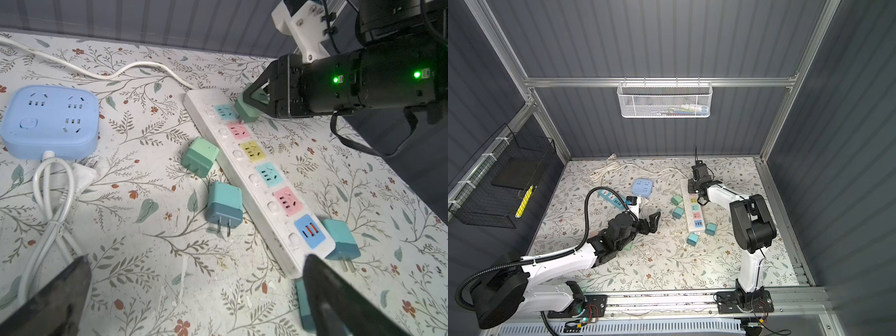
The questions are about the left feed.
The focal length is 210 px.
What is the depth gap between the gripper fingertips and the green plug at pixel (247, 110), along the approach direction only (m)? 0.27 meters
Which side of the fingers is the green plug at pixel (247, 110) on, and how far over (m)? 0.09 meters to the right
